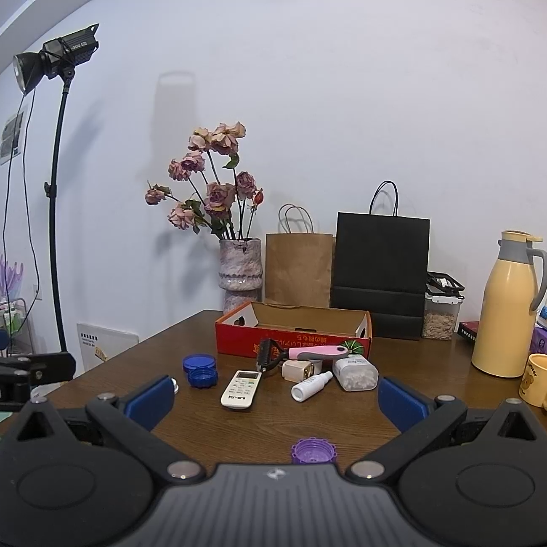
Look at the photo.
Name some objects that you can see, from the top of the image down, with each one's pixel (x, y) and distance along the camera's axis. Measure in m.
- brown paper bag: [298, 266]; 0.896 m
- black paper bag: [380, 268]; 0.789 m
- marbled flower vase: [240, 270]; 0.885 m
- clear plastic container: [441, 312]; 0.770 m
- red cardboard box: [240, 332]; 0.654 m
- clear plastic container: [354, 372]; 0.523 m
- white bottle: [304, 390]; 0.487 m
- white remote control: [239, 394]; 0.464 m
- purple plastic lid: [312, 450]; 0.357 m

